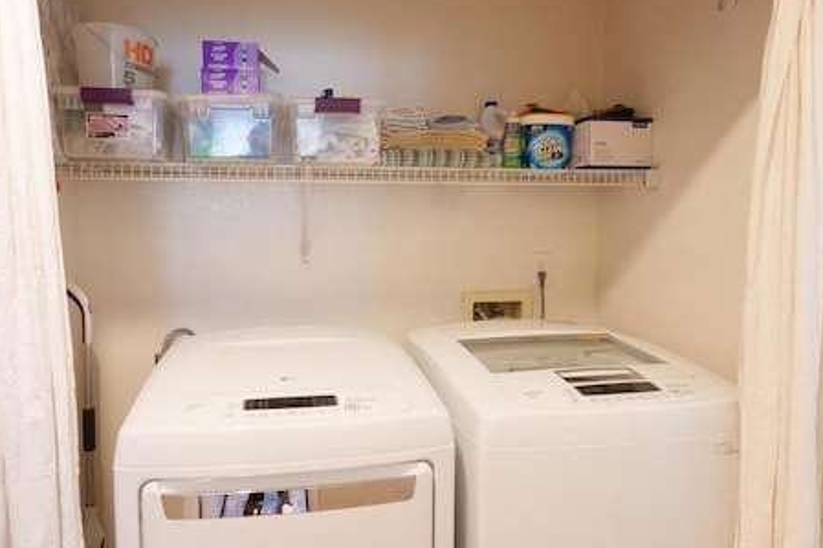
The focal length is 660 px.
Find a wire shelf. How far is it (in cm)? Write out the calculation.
Location: (349, 171)
Opposite edges: (57, 171), (657, 176)
Apparent size = √((657 − 57)² + (176 − 171)²) = 600 px
Actual size ≈ 154.9 cm
Distance from the camera = focal length × actual size ÷ apparent size = 660 × 154.9 ÷ 600 = 170.4 cm
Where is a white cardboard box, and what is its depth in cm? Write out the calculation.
Location: (613, 143)
Opposite edges: (570, 147), (653, 142)
Apparent size = √((653 − 570)² + (147 − 142)²) = 83 px
Actual size ≈ 22.9 cm
Distance from the camera = focal length × actual size ÷ apparent size = 660 × 22.9 ÷ 83 = 182.1 cm
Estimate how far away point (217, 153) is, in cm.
160.6
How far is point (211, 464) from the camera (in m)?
1.205
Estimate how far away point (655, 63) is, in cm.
184.7
